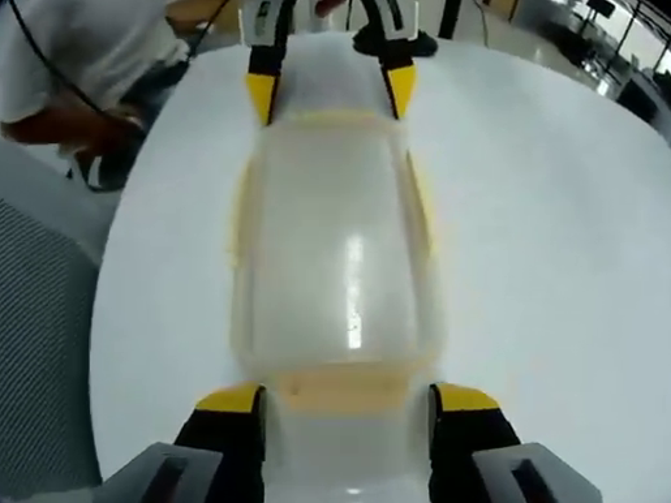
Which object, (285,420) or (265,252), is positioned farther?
(265,252)

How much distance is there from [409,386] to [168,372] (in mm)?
137

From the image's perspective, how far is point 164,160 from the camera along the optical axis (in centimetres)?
19.6

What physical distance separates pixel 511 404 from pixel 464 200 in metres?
0.136

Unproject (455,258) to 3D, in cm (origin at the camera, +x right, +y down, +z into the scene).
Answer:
(7.2, 0.4, 15.5)

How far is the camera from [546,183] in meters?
0.181

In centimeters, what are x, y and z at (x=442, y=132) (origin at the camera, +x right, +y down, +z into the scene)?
(8.7, -9.9, 20.0)

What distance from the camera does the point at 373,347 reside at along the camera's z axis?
136mm

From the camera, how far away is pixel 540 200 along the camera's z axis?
173 millimetres

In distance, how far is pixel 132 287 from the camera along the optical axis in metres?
0.150

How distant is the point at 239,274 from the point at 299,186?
2.68 inches

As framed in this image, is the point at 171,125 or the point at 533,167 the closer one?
the point at 533,167

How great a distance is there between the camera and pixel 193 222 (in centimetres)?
16.9

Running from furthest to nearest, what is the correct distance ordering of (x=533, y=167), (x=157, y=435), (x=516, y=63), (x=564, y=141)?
(x=516, y=63)
(x=564, y=141)
(x=533, y=167)
(x=157, y=435)

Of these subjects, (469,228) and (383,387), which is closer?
(383,387)

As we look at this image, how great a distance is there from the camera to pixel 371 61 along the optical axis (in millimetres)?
250

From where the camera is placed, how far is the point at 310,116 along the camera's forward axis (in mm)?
207

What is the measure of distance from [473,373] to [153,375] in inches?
7.35

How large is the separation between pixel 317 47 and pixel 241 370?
342 mm

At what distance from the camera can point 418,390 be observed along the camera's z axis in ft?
0.411

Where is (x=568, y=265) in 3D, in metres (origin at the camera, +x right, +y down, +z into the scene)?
(0.172, 0.009, 0.150)

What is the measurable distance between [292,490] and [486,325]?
143mm

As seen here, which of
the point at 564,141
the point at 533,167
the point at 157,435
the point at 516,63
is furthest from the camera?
the point at 516,63
